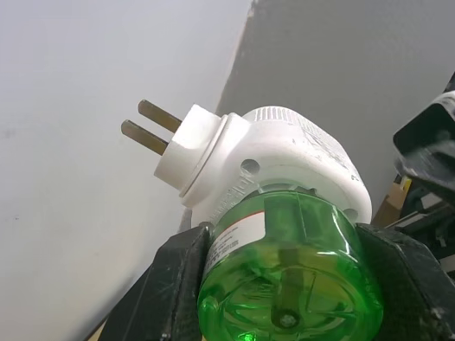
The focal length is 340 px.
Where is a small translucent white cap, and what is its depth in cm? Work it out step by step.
Position in the image: (178, 166)
Edge pixels: (169, 183), (209, 111)
Size in pixels = sqrt((209 - 169)**2 + (183 - 111)**2) = 82 px
Physical size ~ 2.7 cm
Depth = focal length * physical size / size in pixels = 340 * 2.7 / 82 = 11.2 cm
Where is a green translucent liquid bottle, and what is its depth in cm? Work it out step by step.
Position in the image: (290, 299)
Edge pixels: (202, 283), (375, 283)
Size in pixels = 375 - 202 = 173 px
Physical size ~ 3.9 cm
Depth = focal length * physical size / size in pixels = 340 * 3.9 / 173 = 7.7 cm
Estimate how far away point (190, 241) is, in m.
0.08
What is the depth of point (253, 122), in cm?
11.0
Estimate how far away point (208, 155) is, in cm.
10.0
